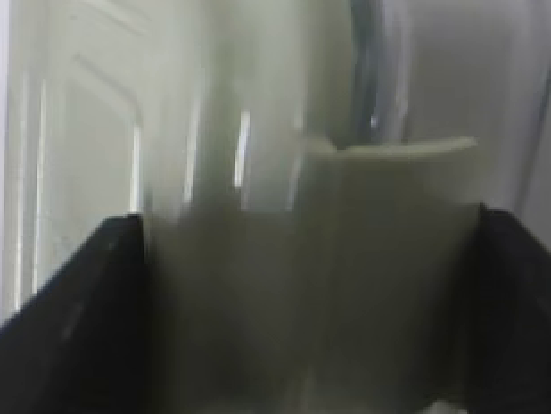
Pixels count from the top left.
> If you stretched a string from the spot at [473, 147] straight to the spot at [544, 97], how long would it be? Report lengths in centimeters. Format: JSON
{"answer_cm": 5.7}
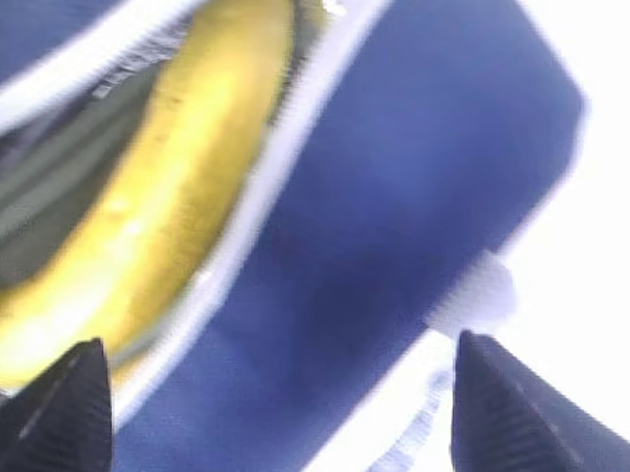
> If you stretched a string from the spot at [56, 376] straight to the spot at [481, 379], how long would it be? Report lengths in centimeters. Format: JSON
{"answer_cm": 6.3}
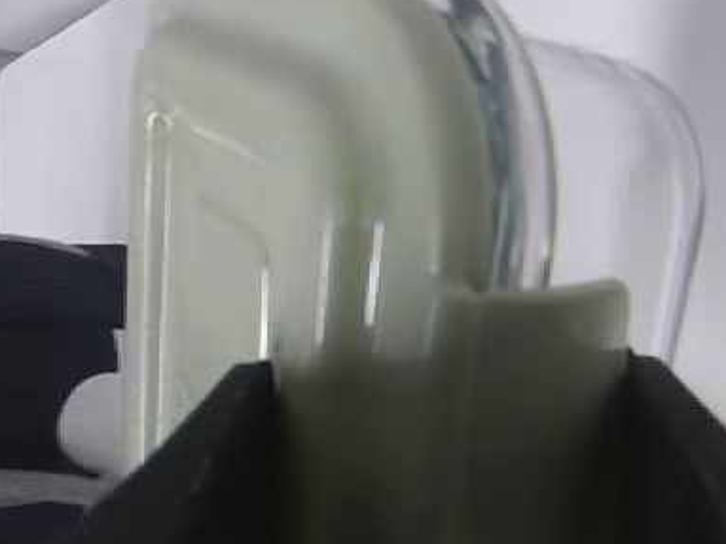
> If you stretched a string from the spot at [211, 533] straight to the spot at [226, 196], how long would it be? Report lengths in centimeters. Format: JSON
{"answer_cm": 5.3}
